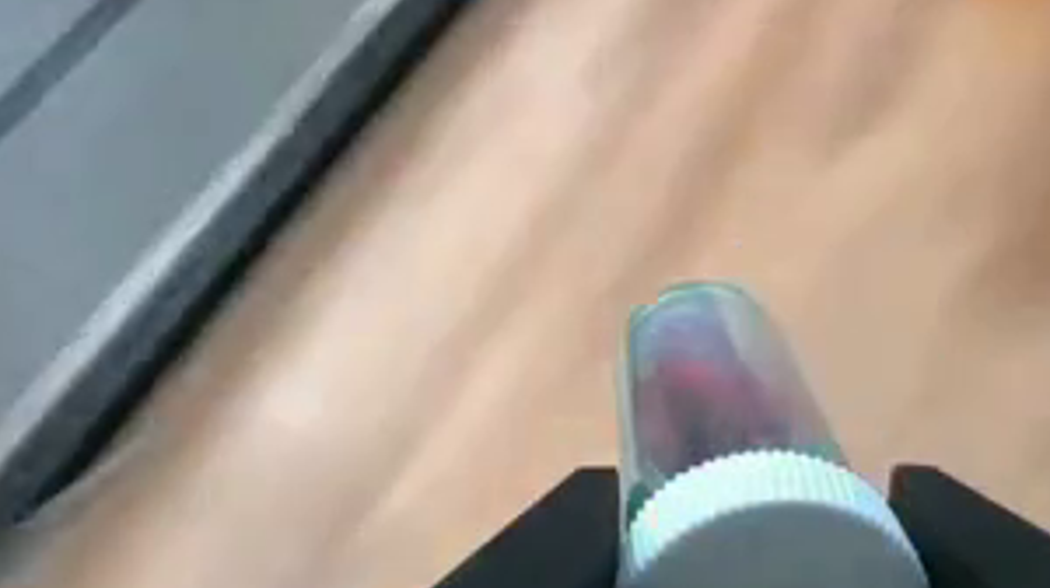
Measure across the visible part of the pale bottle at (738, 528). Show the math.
True size ≈ 2.2 cm
Endpoints: (621, 528), (904, 528)
Apparent size = 904 - 621 = 283 px
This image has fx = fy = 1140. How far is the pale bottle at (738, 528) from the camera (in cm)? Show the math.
Depth = focal length * true size / apparent size = 1140 * 2.2 / 283 = 8.9 cm
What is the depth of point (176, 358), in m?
0.408
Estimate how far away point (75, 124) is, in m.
1.727
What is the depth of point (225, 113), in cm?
169.7
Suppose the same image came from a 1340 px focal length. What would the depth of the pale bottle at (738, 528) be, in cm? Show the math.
Depth = focal length * true size / apparent size = 1340 * 2.2 / 283 = 10.4 cm
